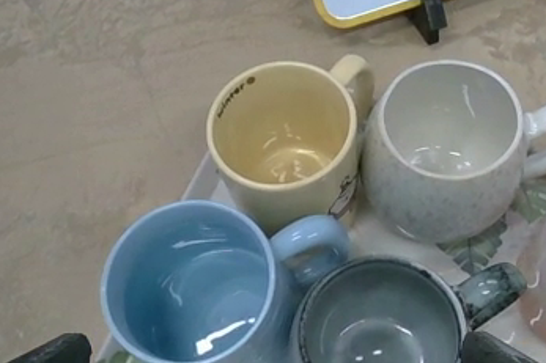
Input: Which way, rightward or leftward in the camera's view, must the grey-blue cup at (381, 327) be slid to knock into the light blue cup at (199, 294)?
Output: Leftward
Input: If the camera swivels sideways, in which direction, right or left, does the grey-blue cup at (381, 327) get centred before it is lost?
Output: Right
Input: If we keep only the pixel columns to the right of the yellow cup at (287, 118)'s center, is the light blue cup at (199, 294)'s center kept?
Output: No
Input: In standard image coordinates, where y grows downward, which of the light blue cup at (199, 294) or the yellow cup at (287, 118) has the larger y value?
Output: The light blue cup
